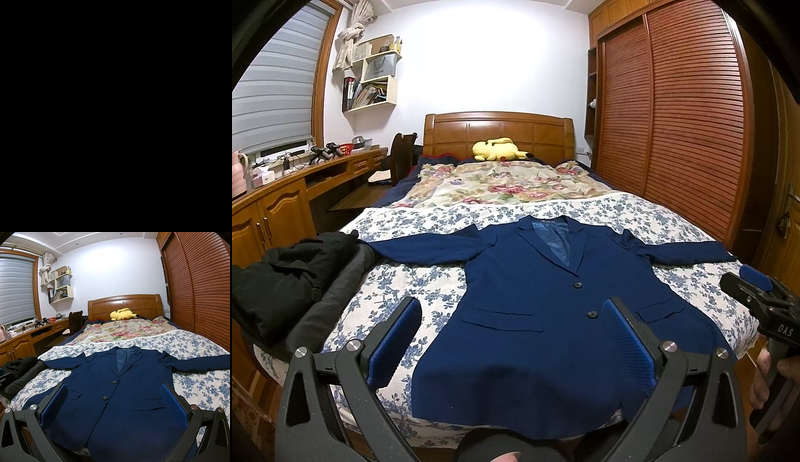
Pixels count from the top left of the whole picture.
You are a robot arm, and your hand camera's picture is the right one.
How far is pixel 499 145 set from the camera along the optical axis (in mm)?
1716

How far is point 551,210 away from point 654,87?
1010 millimetres

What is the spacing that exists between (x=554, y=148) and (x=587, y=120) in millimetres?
488

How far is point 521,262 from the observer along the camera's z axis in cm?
50.5

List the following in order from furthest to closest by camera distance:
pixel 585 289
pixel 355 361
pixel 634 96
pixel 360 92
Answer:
pixel 360 92 > pixel 634 96 > pixel 585 289 > pixel 355 361

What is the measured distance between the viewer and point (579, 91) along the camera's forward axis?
175.7 centimetres

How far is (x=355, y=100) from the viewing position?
134.3 centimetres

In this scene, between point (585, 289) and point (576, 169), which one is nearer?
point (585, 289)

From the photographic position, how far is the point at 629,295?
1.291 ft

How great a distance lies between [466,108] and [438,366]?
2079 millimetres

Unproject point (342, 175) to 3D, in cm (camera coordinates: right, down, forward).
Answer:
(-113.7, -42.6, 110.9)

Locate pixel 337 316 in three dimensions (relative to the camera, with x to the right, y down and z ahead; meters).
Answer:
(-0.322, 0.144, 0.294)

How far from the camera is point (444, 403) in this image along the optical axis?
18.3 cm

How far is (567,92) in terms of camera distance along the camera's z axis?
1758mm

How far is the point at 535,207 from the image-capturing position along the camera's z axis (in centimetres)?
89.2

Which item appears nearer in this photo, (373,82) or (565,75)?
(373,82)

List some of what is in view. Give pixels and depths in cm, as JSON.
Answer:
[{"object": "bed", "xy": [402, 284], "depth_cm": 42.5}, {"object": "navy blue suit jacket", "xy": [534, 302], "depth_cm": 37.6}, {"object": "yellow plush toy", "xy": [498, 149], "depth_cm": 169.3}]

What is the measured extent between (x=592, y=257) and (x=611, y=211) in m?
0.414
